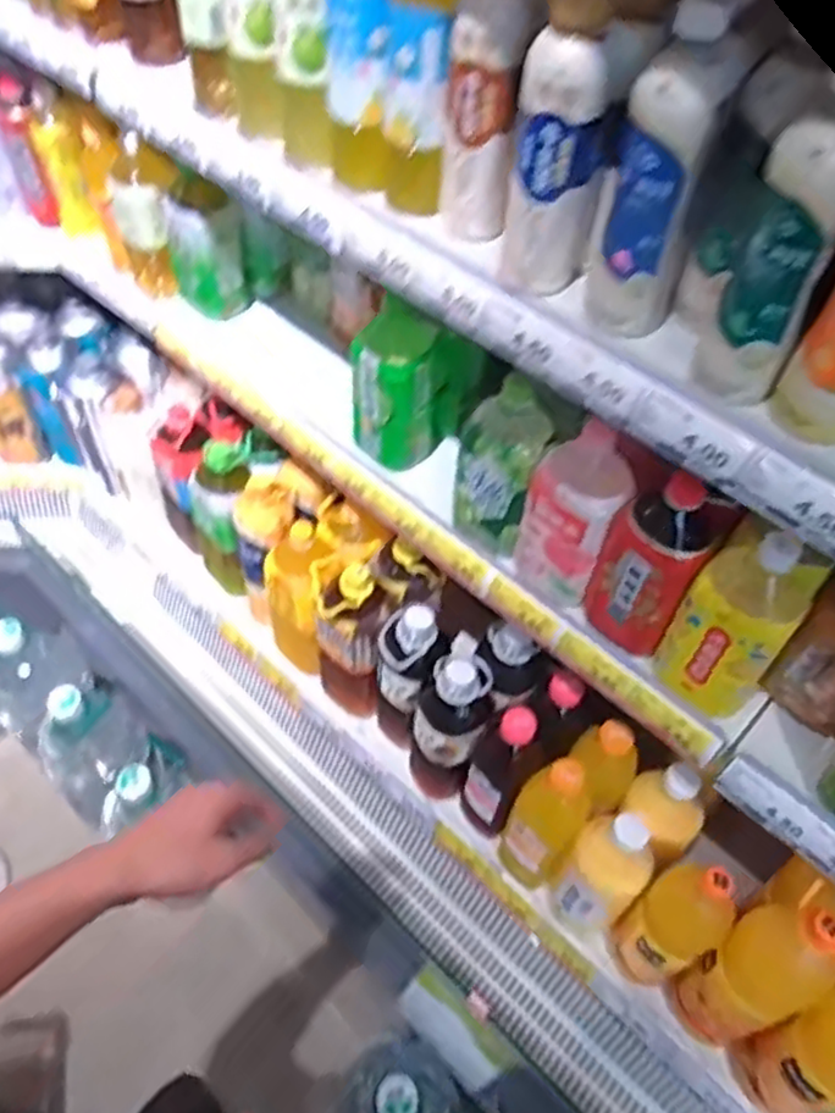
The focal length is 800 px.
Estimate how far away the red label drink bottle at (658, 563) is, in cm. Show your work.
Edges: (700, 480), (605, 638)
Real span ~ 17.8 cm
Apparent span = sqrt((700 - 605)**2 + (638 - 480)**2) = 184 px
Depth = focal length * real span / apparent span = 800 * 17.8 / 184 = 77.4 cm
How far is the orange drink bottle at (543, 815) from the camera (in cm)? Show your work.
Edges: (581, 764), (508, 874)
Real span ~ 17.0 cm
Apparent span = sqrt((581 - 508)**2 + (874 - 764)**2) = 132 px
Depth = focal length * real span / apparent span = 800 * 17.0 / 132 = 103.0 cm
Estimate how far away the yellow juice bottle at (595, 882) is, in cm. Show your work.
Edges: (643, 823), (560, 923)
Real span ~ 16.0 cm
Apparent span = sqrt((643 - 560)**2 + (923 - 823)**2) = 130 px
Depth = focal length * real span / apparent span = 800 * 16.0 / 130 = 98.5 cm
